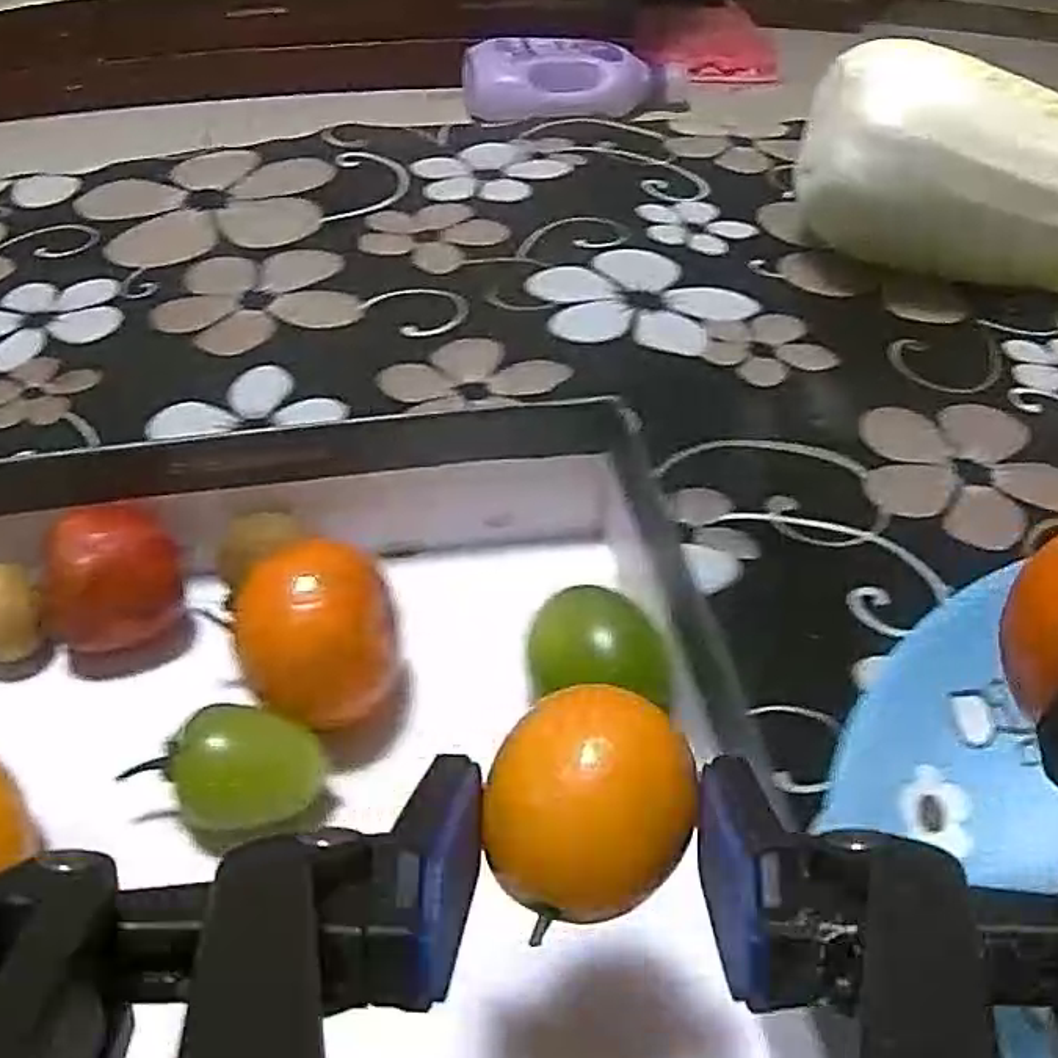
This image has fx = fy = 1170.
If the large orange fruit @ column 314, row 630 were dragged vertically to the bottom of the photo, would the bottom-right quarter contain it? no
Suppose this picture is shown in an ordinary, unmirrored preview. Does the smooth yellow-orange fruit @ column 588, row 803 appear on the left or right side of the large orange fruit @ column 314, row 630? right
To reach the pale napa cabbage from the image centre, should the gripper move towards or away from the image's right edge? towards
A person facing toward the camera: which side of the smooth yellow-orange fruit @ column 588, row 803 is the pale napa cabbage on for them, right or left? left
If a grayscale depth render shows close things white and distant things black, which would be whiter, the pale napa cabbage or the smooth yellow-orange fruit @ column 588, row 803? the smooth yellow-orange fruit
